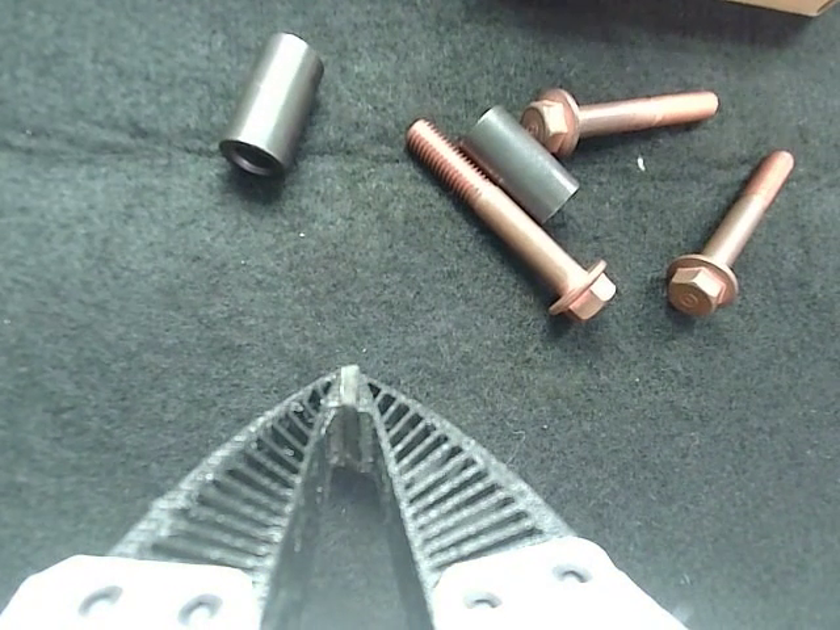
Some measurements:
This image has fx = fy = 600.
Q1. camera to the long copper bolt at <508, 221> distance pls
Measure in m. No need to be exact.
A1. 0.16

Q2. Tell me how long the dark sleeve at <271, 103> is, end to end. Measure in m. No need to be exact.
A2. 0.04

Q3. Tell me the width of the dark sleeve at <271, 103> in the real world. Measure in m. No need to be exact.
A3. 0.02

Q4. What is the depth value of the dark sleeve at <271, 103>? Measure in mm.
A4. 149

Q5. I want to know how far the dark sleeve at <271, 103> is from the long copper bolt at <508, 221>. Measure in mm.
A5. 69

